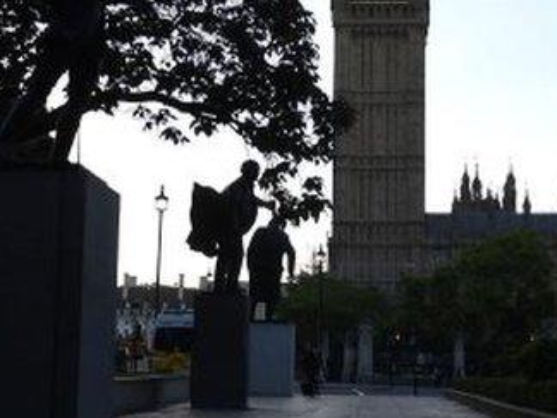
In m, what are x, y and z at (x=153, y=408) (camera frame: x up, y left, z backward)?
(-4.11, 2.57, -25.11)

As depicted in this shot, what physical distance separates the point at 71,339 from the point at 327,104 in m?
14.8

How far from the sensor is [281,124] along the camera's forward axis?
24356 mm

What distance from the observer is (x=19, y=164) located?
38.2 ft

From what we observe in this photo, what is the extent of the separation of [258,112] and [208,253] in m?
3.47

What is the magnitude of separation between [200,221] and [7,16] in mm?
6279

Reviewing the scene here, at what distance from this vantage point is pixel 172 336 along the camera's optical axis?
62.4 metres

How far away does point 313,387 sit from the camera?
134 ft

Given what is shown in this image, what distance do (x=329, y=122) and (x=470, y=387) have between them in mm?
20831

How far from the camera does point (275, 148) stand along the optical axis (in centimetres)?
2449

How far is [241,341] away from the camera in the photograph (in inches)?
977

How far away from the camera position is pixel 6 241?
11308 mm

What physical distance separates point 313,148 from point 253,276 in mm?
6056

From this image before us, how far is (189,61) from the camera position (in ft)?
76.8

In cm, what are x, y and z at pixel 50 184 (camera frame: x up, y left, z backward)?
(23, 213, -1134)

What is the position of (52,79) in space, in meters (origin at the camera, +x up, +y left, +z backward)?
(1.24, 2.17, -11.63)

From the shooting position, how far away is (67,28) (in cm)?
1179
